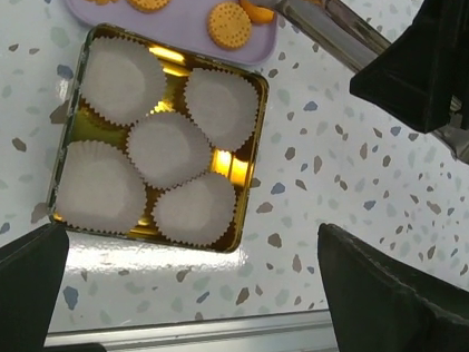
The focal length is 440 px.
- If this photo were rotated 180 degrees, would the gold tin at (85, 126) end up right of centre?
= yes
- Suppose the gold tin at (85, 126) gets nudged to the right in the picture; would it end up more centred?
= yes
